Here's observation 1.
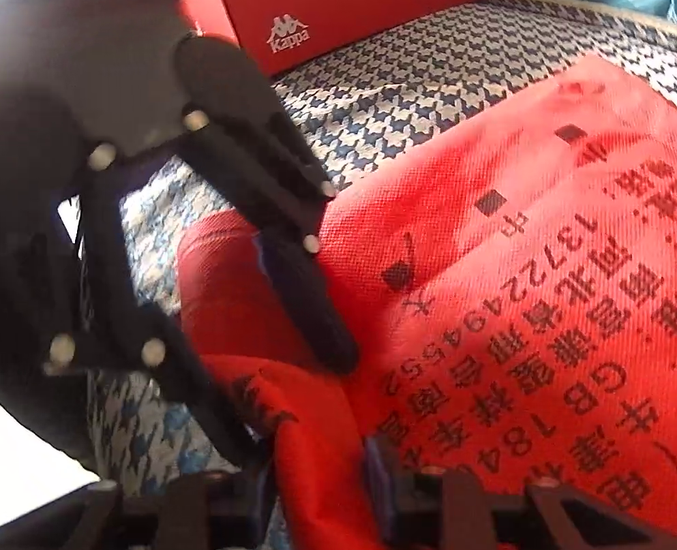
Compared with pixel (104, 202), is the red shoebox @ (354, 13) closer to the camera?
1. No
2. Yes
1.
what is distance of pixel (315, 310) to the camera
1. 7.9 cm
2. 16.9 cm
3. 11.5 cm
2.
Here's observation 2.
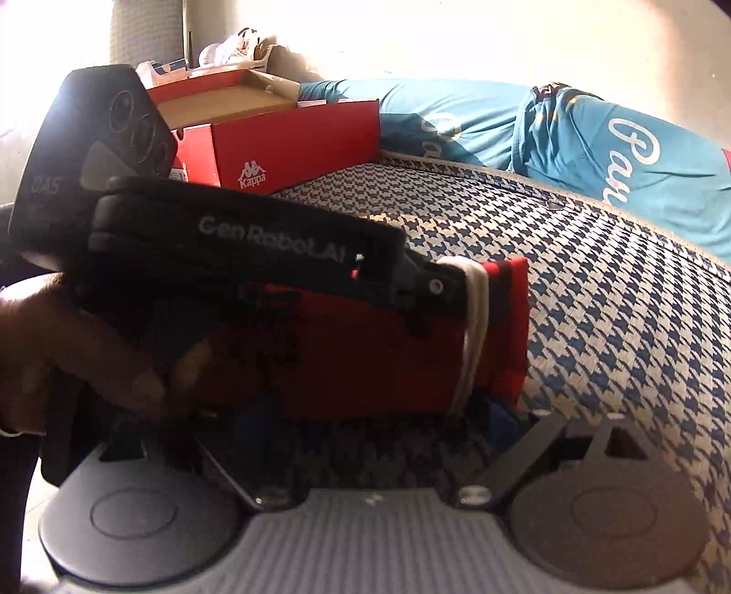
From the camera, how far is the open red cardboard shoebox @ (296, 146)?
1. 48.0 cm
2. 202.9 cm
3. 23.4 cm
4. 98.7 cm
1.
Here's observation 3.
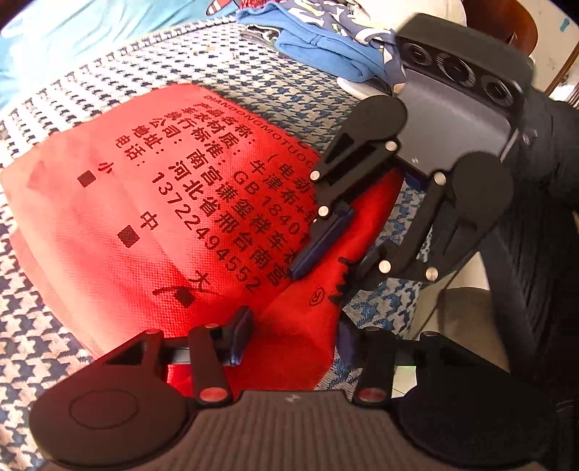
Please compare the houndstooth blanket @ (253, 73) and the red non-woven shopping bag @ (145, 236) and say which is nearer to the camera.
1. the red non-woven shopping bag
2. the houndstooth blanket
1.
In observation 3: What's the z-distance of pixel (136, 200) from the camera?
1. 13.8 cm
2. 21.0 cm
1.
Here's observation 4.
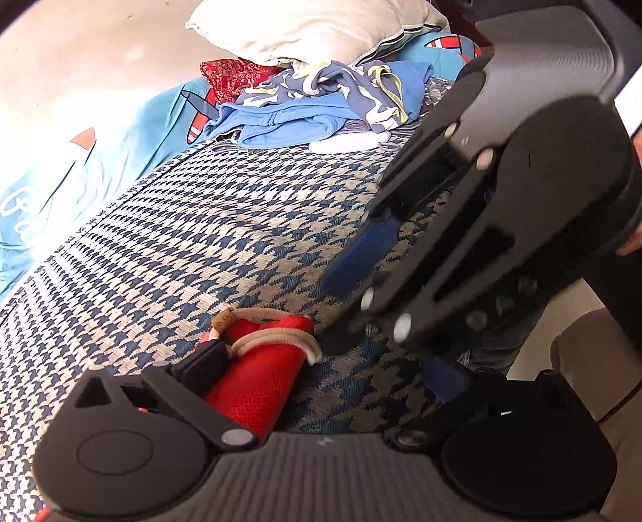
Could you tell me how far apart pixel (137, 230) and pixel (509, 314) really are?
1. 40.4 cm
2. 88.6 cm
1.
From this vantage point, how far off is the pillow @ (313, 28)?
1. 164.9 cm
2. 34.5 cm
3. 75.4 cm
2.
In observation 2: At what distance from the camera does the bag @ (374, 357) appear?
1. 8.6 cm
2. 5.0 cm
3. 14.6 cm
3.
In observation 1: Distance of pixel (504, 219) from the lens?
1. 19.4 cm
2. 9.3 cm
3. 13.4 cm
1.
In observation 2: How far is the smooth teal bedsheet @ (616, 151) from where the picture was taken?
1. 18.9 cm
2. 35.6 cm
2.
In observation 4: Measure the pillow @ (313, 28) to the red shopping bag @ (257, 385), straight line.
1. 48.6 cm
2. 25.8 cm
1.
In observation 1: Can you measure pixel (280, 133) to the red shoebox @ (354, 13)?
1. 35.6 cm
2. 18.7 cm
1.
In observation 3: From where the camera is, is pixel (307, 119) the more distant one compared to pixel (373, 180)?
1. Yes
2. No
1.
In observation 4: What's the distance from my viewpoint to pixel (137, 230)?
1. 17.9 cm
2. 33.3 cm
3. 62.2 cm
2.
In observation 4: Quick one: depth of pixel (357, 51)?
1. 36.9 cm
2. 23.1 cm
1.
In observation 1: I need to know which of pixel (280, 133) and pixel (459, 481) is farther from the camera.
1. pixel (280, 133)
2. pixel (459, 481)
1.
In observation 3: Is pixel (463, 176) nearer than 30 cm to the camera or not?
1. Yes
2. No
1.
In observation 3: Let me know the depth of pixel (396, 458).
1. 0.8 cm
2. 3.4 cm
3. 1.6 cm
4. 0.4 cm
2.
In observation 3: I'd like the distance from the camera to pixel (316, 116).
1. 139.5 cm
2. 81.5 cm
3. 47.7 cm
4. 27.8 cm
4.
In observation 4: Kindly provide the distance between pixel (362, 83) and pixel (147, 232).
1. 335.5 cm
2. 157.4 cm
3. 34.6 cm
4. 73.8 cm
3.
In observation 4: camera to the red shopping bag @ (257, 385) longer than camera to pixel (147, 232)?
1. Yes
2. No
2.
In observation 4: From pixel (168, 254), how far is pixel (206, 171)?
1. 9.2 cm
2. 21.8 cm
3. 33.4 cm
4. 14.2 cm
2.
